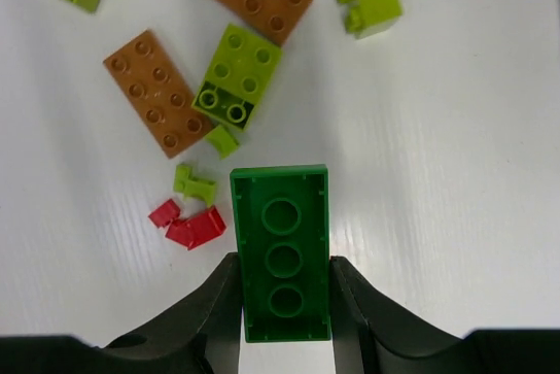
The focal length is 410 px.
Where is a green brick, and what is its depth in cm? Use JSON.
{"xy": [279, 201], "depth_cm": 13.2}
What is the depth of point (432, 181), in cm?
24.1
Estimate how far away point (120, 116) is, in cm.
23.2
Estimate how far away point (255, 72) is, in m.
0.21
